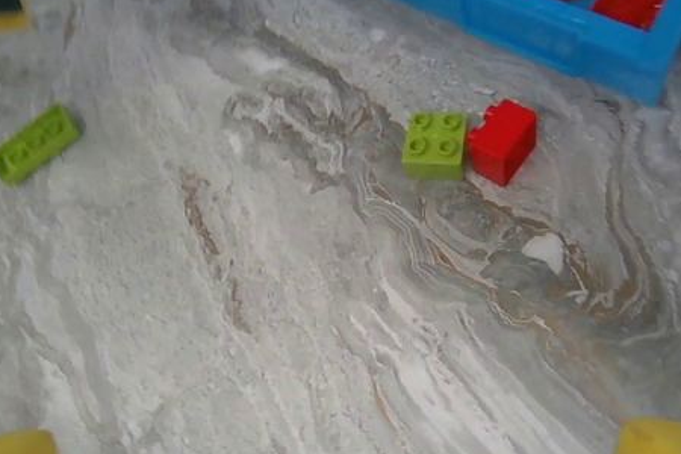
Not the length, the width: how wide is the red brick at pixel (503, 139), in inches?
I'd put it at 1.6 in.

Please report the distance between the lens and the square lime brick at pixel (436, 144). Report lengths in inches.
Maybe 12.4 in.

